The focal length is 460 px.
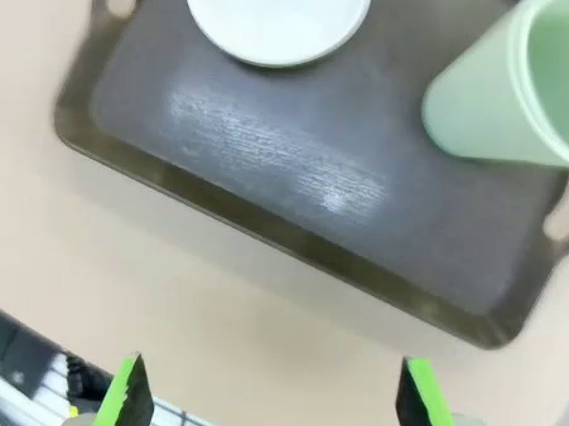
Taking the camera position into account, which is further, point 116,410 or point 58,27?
point 58,27

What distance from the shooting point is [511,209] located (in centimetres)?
32.7

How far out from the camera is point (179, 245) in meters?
0.334

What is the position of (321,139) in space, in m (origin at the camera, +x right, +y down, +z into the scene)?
(0.026, -0.052, 0.321)

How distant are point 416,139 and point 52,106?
0.266 meters

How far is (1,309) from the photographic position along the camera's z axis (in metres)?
0.338

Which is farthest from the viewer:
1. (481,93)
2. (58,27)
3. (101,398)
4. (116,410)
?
(101,398)

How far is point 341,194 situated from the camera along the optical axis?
0.323m

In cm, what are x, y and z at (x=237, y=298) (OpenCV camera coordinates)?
(-3.5, 6.4, 33.7)

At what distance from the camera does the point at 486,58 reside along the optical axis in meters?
0.192

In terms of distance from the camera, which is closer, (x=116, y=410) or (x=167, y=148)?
(x=116, y=410)

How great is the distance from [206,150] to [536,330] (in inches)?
12.05

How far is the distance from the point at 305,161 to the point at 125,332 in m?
0.193

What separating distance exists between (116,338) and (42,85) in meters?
0.214

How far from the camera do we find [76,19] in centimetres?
31.7

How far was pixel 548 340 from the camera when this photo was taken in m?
0.340

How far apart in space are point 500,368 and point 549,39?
263 millimetres

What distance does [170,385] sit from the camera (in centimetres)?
34.3

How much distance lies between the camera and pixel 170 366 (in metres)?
0.342

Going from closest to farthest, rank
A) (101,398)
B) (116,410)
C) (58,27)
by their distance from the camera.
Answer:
(116,410) < (58,27) < (101,398)

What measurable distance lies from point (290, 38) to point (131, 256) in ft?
0.647

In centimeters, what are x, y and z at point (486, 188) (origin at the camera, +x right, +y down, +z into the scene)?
(15.3, -2.0, 32.5)
